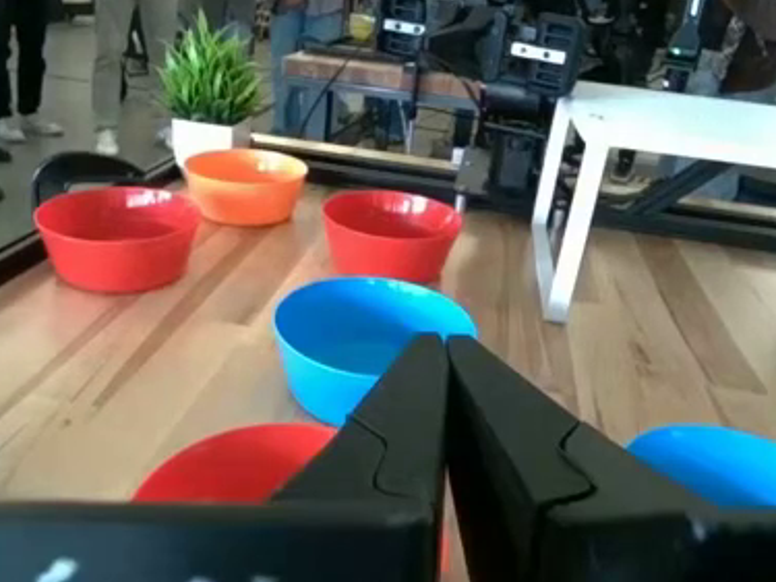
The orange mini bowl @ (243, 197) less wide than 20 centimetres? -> Yep
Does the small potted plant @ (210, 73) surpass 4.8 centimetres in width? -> Yep
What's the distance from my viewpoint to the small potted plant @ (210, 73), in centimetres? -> 70.5
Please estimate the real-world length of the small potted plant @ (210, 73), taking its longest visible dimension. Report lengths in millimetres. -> 139
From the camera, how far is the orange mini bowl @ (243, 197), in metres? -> 0.627
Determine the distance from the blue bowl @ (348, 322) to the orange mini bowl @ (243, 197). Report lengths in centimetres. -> 22.8
